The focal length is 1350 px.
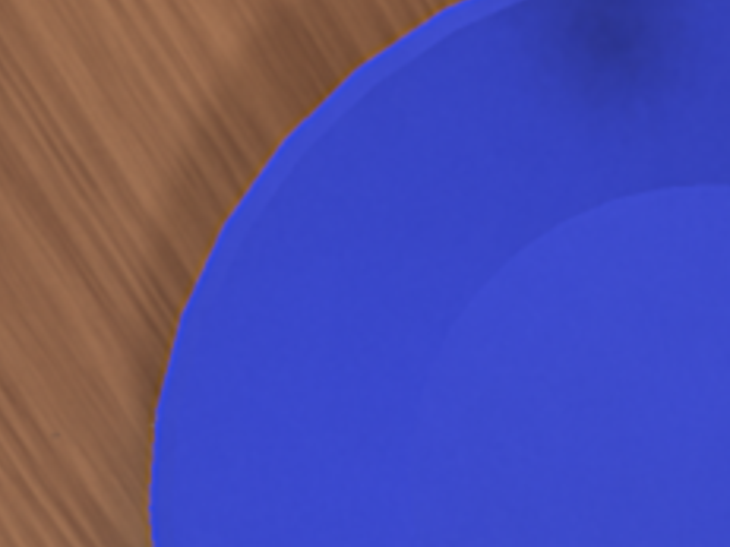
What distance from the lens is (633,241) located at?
19.4 centimetres

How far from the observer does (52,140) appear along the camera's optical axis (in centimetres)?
20.4

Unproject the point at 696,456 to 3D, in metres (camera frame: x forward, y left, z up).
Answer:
(0.199, -0.049, -0.027)

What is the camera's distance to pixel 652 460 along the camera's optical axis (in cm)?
19.9

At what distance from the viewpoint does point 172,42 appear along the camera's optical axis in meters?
0.200

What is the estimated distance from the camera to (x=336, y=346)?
193mm

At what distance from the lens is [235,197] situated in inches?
7.98

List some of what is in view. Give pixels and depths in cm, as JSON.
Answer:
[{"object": "plate", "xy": [722, 396], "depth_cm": 19.7}]

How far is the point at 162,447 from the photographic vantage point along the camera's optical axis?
0.611 ft

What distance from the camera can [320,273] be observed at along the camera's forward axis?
0.187 meters
